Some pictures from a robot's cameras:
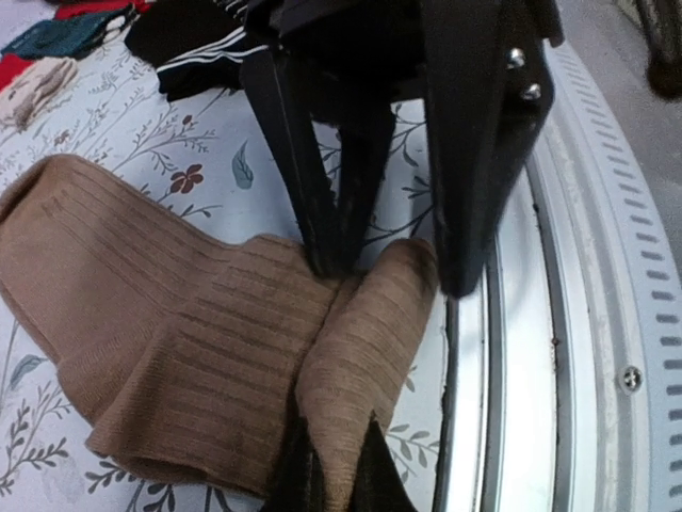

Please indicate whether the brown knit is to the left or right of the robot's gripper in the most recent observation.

left

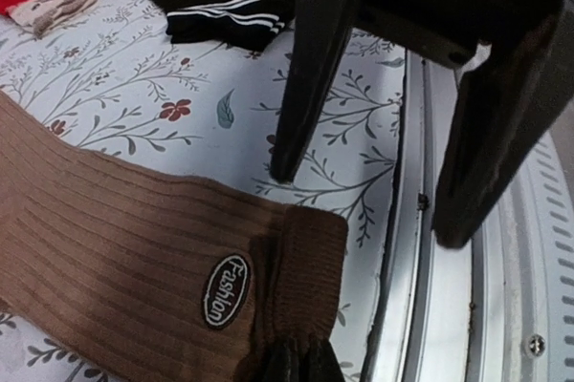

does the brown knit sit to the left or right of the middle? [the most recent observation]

left

